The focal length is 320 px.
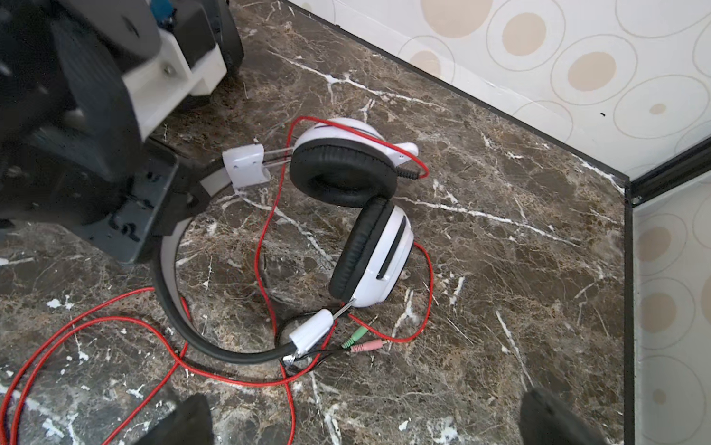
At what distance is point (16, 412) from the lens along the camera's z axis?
27.1 cm

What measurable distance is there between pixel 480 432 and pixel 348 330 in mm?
169

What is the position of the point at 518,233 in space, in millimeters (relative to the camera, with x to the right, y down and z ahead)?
(226, 15, 433)

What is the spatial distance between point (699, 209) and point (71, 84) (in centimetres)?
68.7

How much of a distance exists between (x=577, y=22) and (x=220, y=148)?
0.490 metres

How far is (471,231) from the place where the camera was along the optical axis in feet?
1.380

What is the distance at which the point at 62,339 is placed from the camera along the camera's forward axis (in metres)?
0.293

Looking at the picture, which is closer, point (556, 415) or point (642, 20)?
point (556, 415)

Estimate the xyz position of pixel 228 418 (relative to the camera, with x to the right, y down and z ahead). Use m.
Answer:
(-0.116, 0.168, 0.297)

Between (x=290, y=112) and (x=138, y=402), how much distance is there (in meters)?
0.344

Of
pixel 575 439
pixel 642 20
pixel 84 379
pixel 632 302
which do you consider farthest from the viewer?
pixel 632 302

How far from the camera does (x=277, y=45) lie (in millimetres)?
485

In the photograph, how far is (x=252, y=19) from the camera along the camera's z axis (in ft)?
1.628

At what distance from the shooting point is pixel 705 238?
1.391 feet

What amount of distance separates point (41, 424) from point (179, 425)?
1.017 feet

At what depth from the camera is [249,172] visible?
28.0 cm

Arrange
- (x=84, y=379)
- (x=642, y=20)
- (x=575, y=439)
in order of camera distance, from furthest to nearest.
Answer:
(x=642, y=20)
(x=84, y=379)
(x=575, y=439)

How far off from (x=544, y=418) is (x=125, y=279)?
371mm

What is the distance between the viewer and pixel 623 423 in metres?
0.372

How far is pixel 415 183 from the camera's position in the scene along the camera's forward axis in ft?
1.426

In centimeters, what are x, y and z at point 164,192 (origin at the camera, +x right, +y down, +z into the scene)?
(-10.9, -1.6, 18.9)

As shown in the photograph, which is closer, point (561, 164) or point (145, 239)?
point (145, 239)

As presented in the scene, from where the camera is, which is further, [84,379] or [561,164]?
[561,164]
